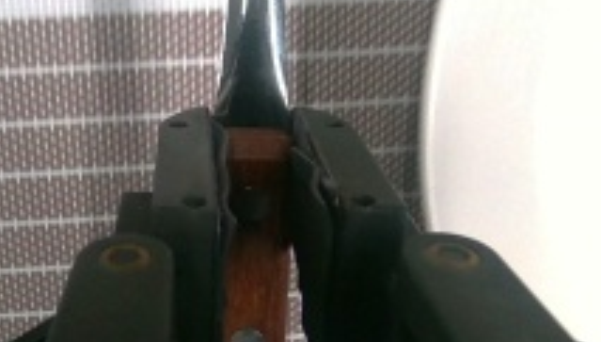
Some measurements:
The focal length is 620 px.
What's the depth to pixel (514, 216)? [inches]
5.9 in
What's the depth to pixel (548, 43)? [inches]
5.7 in
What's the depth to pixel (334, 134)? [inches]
3.9 in
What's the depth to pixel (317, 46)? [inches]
5.9 in
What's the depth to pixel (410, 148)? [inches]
6.5 in
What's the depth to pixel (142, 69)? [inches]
5.5 in
